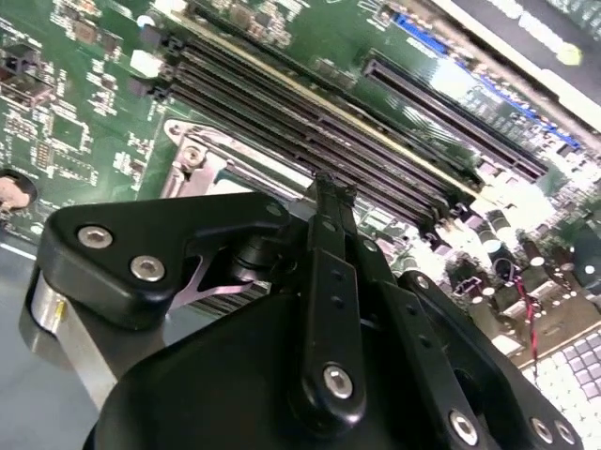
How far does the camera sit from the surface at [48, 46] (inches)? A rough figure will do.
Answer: approx. 6 inches
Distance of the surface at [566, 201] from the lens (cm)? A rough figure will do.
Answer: approx. 17 centimeters
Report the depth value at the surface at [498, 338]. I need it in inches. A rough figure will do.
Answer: approx. 8 inches
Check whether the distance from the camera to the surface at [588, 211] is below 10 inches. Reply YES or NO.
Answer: YES
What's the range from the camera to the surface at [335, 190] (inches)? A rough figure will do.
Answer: approx. 6 inches
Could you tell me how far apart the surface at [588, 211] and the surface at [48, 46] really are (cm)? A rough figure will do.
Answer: approx. 25 centimeters
